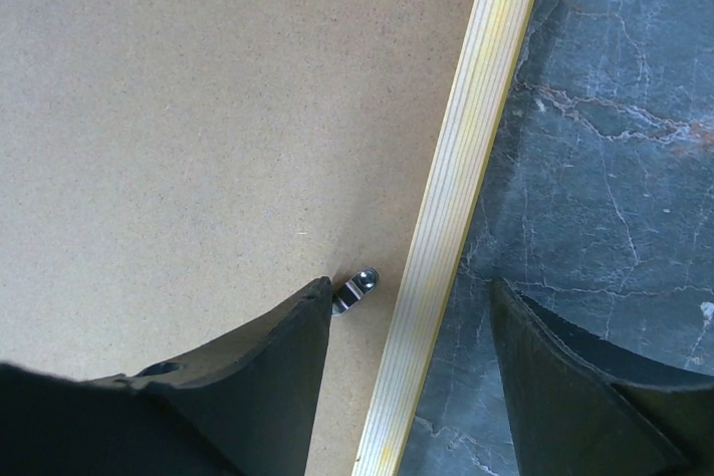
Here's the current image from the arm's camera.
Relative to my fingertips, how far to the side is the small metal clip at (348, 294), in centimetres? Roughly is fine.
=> 2 to the left
